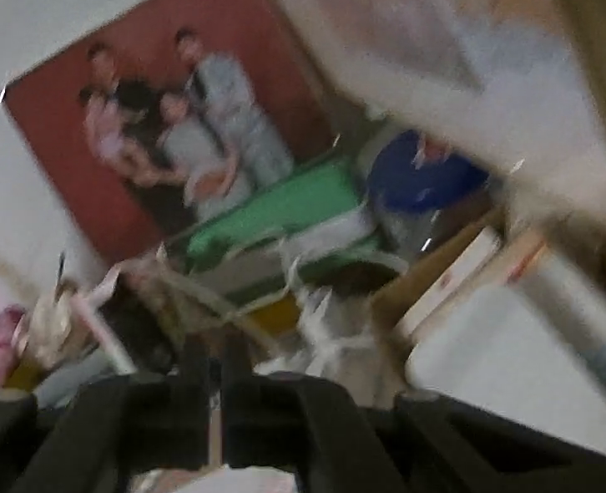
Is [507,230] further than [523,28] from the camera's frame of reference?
Yes

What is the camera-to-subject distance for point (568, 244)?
0.316 m

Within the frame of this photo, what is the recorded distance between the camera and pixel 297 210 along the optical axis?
0.529 m

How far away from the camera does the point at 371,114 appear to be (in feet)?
1.851

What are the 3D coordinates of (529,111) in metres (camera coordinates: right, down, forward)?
(0.112, -0.063, 0.286)

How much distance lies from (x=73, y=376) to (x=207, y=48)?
11.55 inches

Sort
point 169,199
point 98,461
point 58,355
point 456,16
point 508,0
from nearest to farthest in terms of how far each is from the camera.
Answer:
point 98,461, point 508,0, point 456,16, point 58,355, point 169,199

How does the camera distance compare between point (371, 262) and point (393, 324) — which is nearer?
point (393, 324)

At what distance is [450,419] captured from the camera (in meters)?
0.085

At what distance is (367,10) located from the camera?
1.318 feet

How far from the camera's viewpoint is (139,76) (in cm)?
50.6

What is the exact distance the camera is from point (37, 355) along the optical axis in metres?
0.485

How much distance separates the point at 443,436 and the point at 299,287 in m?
0.415

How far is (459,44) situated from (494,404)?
184 millimetres

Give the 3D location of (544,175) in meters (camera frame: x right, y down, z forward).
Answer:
(0.126, -0.034, 0.304)

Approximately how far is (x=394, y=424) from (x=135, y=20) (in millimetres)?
481

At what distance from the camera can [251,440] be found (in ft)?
0.304

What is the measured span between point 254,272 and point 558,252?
28.0 centimetres

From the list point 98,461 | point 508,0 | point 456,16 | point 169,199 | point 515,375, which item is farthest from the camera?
point 169,199

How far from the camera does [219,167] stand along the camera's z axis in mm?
545

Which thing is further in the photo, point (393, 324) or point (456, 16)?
point (393, 324)

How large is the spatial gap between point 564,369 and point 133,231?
40.1 cm

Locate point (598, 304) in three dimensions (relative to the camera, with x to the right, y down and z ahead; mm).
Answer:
(145, 30, 279)
